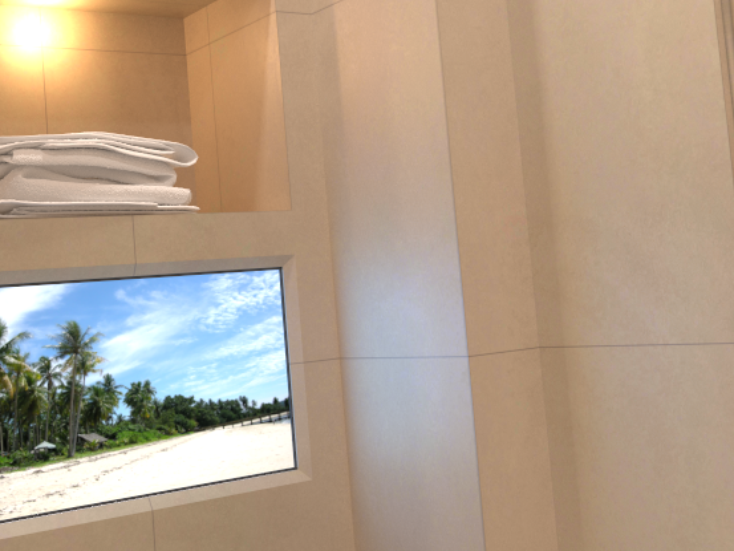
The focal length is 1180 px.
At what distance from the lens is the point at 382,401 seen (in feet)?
6.74

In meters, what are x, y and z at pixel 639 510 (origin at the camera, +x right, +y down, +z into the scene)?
(0.41, 0.35, 1.78)

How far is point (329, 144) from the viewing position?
2.15 m

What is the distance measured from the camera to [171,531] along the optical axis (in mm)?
1960

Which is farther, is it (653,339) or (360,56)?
(360,56)

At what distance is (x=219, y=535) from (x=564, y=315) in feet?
2.24

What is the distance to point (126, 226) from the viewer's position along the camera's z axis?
1947 millimetres

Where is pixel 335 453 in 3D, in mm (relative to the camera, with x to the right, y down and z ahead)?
(-57, 319, 2146)

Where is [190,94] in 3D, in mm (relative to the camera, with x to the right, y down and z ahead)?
(-366, -375, 2434)

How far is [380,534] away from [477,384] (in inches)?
15.3

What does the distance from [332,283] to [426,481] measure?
0.41 metres

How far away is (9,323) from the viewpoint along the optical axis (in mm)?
1851

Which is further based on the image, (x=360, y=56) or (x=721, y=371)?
(x=360, y=56)

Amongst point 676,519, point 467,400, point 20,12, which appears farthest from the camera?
point 20,12

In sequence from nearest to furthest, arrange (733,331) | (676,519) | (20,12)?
(733,331) → (676,519) → (20,12)

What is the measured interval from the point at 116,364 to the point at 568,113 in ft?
2.74

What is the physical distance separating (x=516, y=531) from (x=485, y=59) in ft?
2.50

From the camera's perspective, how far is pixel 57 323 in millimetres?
1893

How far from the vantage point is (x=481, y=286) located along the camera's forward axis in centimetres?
188

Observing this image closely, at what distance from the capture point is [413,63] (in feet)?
6.32

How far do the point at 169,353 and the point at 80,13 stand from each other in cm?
76

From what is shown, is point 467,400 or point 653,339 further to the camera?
point 467,400

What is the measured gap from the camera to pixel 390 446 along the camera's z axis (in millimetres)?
2043
